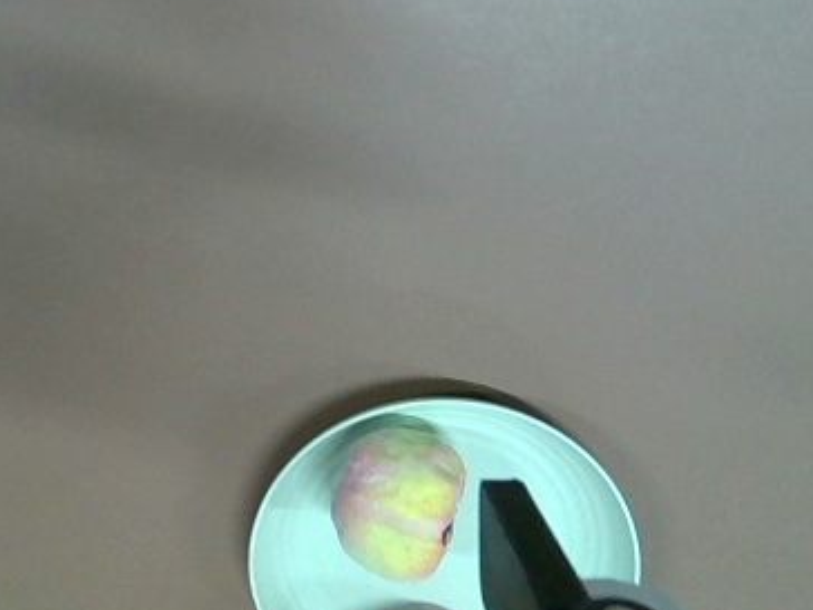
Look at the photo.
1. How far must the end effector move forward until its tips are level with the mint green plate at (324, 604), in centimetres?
Approx. 33.9 cm.
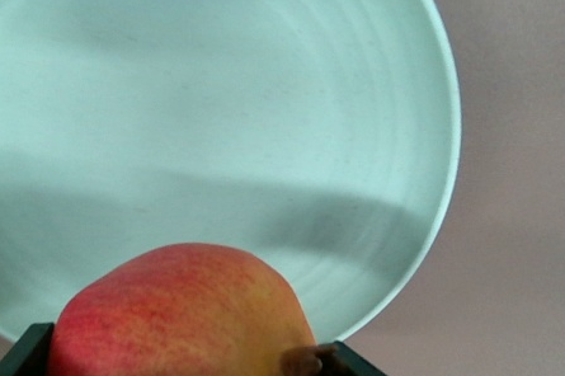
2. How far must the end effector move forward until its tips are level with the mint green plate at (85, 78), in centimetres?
Approx. 2.9 cm.
